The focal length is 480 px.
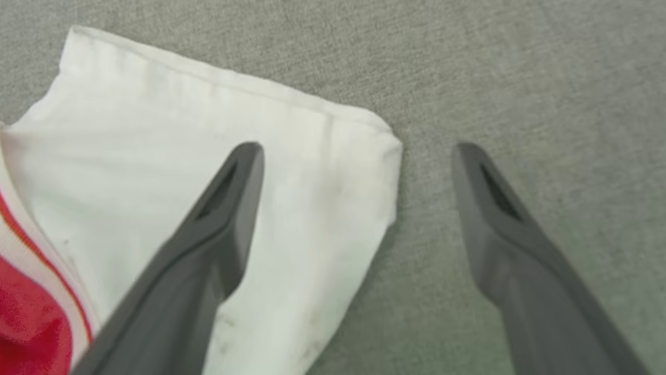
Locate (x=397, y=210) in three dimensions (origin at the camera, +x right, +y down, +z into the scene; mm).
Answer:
(20, 7, 147)

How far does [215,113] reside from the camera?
6.25 inches

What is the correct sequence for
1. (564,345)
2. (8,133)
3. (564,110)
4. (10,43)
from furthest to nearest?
(10,43) → (8,133) → (564,110) → (564,345)

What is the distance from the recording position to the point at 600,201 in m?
0.13

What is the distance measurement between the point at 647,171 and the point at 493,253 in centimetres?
7.9

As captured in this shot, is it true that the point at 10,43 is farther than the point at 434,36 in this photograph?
Yes

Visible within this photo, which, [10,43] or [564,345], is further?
[10,43]

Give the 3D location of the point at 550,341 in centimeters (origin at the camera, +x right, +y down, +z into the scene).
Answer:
(3.2, 2.2, 7.0)

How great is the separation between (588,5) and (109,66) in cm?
16.7

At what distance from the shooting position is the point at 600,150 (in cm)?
13.7

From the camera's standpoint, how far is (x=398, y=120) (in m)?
0.15

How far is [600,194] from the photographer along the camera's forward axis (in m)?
0.13

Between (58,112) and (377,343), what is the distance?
0.444 ft

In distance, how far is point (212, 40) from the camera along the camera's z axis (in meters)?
0.17

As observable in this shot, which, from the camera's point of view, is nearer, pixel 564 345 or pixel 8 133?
pixel 564 345

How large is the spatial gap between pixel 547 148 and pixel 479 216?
6.4 centimetres

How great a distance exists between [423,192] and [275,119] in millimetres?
54

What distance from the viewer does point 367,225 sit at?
5.61 inches

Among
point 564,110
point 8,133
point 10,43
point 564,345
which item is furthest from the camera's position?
point 10,43

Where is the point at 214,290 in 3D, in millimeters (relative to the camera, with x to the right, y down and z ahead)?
(-20, 17, 83)

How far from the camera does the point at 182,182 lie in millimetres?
151

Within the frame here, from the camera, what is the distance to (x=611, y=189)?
134 millimetres

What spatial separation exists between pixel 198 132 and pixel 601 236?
12.7cm
